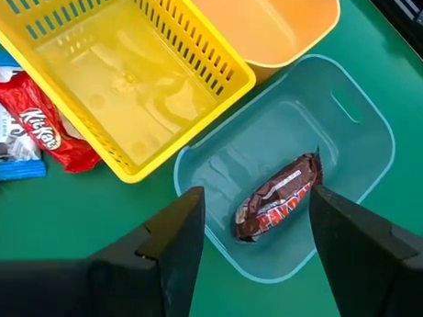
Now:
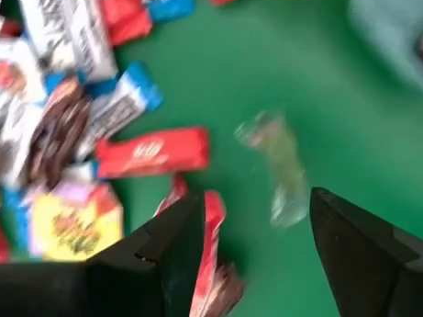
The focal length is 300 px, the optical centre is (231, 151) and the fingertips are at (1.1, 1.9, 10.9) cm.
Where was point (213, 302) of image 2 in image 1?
out of view
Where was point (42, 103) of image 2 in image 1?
out of view
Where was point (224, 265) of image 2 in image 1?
out of view
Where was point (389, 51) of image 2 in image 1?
[208, 233]
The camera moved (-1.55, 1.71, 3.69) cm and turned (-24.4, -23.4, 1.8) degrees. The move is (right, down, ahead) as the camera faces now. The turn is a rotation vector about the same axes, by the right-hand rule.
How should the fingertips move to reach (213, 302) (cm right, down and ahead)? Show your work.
In image 1: out of view, so can't triangulate
Estimated depth ~ 21.9 cm
Right of the camera = (x - centre x) * depth / focal length = (213 - 231) * 21.9 / 300 = -1.3 cm
Down from the camera = (y - centre y) * depth / focal length = (302 - 151) * 21.9 / 300 = 11.0 cm
Offset = (right, down, depth) - fingertips = (-1.3, 11.0, 21.9) - (1.1, 1.9, 10.9) = (-2.4, 9.1, 11.0) cm
Would closing now pinch that exact spot? no
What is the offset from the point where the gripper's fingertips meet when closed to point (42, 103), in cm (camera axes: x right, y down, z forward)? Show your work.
In image 1: out of view, so can't triangulate
Estimated depth ~ 21.1 cm
Right of the camera ~ -13.5 cm
Down from the camera ~ -3.4 cm
Offset = (right, down, depth) - fingertips = (-13.5, -3.4, 21.1) - (1.1, 1.9, 10.9) = (-14.6, -5.3, 10.2) cm
Would closing now pinch that exact spot? no
